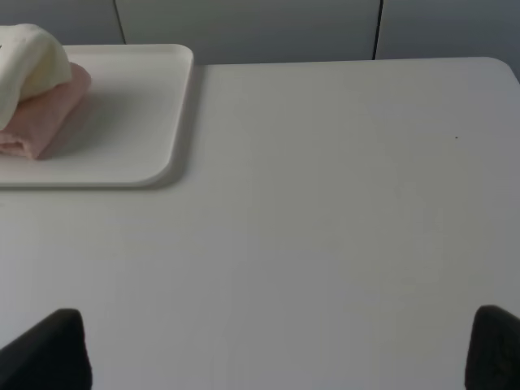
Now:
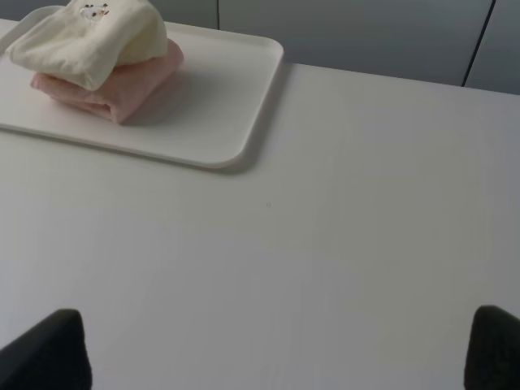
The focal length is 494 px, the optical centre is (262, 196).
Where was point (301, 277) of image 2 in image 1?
[250, 276]
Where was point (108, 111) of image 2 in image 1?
[21, 148]
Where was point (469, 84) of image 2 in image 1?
[378, 56]
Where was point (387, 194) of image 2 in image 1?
[319, 178]
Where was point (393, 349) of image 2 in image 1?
[349, 327]
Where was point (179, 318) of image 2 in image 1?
[134, 344]
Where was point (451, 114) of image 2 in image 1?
[365, 89]
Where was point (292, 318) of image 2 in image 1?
[248, 319]
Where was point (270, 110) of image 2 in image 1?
[190, 117]
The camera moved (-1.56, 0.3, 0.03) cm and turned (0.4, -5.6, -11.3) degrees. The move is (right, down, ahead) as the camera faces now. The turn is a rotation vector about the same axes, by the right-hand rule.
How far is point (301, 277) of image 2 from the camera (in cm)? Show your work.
In image 1: (250, 276)
Lens distortion: small
Without the rotation = (250, 276) rotated by (-0.4, 5.6, 11.3) degrees = (282, 280)
Parallax in x = 282 - 301 = -19 px
Pixels from centre = 282 - 262 = 20 px
Depth = (focal length · move right - pixels from centre · move ahead) / parallax = (494 · (-1.56) - 20 · 0.03) / (-19) = (-770.64 - 0.6) / (-19) = -771.24 / (-19) = 40.6 cm
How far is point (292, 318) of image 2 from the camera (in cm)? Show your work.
In image 1: (248, 319)
Lens distortion: small
Without the rotation = (248, 319) rotated by (-0.4, 5.6, 11.3) degrees = (272, 322)
Parallax in x = 272 - 292 = -20 px
Pixels from centre = 272 - 262 = 10 px
Depth = (focal length · move right - pixels from centre · move ahead) / parallax = (494 · (-1.56) - 10 · 0.03) / (-20) = (-770.64 - 0.3) / (-20) = -770.94 / (-20) = 38.5 cm
